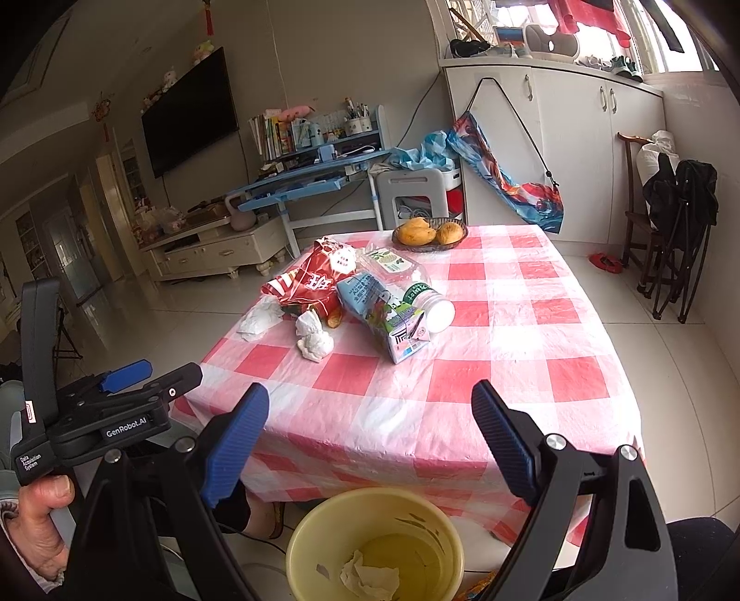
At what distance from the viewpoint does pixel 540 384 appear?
213 mm

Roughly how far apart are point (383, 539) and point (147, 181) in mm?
3319

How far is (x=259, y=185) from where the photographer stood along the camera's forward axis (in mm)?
1157

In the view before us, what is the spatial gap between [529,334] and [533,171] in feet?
3.772

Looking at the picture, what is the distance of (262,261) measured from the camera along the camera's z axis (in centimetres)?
163.3

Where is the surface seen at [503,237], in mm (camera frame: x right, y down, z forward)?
(252, -138, 484)

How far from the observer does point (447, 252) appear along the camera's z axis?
1.564ft

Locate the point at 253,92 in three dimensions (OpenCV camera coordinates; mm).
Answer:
(-762, -1423, 1331)

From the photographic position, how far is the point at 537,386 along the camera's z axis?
0.695 feet

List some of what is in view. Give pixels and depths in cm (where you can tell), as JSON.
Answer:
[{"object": "dark folding chair", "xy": [680, 241]}, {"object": "yellow bin", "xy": [375, 545], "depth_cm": 41.6}, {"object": "white cap", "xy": [439, 316], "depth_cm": 28.3}, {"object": "red snack bag", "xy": [314, 283], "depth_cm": 37.5}, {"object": "red-and-white checked table", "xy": [444, 369], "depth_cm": 26.1}, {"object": "tissue", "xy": [371, 579]}]

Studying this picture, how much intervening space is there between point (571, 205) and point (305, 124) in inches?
58.52

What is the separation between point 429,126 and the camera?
4.116ft

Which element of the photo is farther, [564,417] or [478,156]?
[478,156]

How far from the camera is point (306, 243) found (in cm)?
187.4

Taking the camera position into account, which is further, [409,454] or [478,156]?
[478,156]

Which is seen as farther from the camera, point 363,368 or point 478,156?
point 478,156

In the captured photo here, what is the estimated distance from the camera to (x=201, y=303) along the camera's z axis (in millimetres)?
1603

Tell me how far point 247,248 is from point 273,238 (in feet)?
0.569
